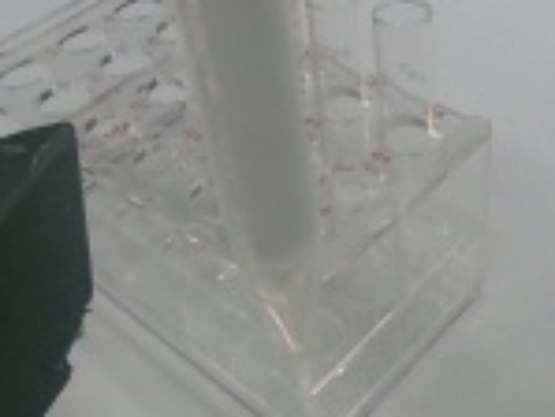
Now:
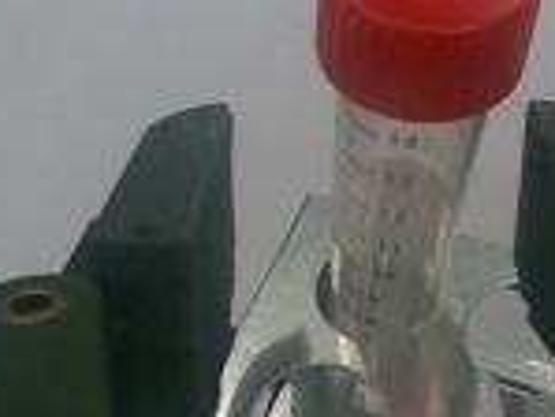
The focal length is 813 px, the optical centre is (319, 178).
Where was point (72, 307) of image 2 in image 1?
on the gripper
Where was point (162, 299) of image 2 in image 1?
on the gripper
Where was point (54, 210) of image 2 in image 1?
out of view
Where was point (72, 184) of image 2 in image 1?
out of view
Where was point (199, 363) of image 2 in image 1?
on the gripper
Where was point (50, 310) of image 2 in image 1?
on the gripper
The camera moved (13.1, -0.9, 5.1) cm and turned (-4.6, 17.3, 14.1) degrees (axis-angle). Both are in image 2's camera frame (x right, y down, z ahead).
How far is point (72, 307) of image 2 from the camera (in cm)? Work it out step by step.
In image 1: it moves with the camera, so can't triangulate
Estimated depth ≈ 7.1 cm
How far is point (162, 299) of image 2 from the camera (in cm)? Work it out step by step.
In image 1: it moves with the camera, so can't triangulate
Estimated depth ≈ 7.6 cm
